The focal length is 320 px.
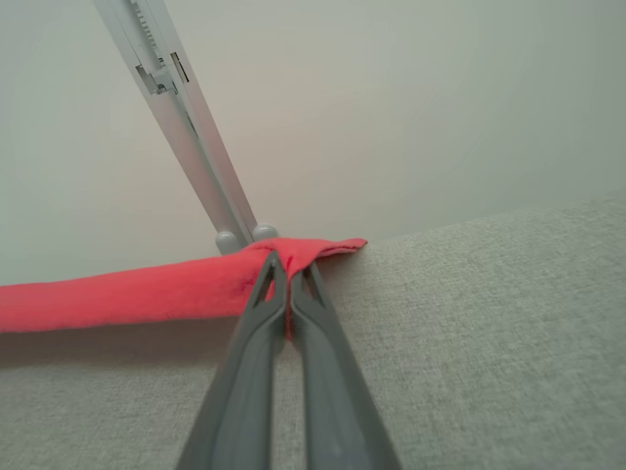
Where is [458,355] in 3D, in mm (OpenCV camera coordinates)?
(62, 52, 145)

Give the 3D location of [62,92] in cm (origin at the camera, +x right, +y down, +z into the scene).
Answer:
(-33.5, -19.2, 39.0)

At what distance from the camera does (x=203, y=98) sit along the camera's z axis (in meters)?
0.40

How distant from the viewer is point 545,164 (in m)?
0.47

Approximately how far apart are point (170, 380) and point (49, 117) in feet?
1.48

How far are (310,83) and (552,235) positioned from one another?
0.31 m

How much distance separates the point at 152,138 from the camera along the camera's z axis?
1.420 ft

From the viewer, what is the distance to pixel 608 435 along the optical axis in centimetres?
11.0

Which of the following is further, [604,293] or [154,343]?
[154,343]

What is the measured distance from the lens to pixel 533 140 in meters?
0.45

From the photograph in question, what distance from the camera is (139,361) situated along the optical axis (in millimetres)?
180

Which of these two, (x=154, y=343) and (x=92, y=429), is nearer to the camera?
(x=92, y=429)

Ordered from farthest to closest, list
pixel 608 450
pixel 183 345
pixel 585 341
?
pixel 183 345 → pixel 585 341 → pixel 608 450

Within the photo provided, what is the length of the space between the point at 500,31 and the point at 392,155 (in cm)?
17.6

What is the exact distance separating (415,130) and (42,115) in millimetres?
511

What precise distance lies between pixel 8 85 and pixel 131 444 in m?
0.51

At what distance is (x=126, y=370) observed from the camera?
0.18 meters

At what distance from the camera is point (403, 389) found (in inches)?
5.40

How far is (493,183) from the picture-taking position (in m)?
0.48

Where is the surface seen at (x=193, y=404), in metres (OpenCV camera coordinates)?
(-0.057, 0.082, 0.149)

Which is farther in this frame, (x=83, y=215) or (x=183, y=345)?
(x=83, y=215)

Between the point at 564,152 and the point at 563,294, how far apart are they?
0.40 m

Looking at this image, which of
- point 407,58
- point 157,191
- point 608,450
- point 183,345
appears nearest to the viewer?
point 608,450
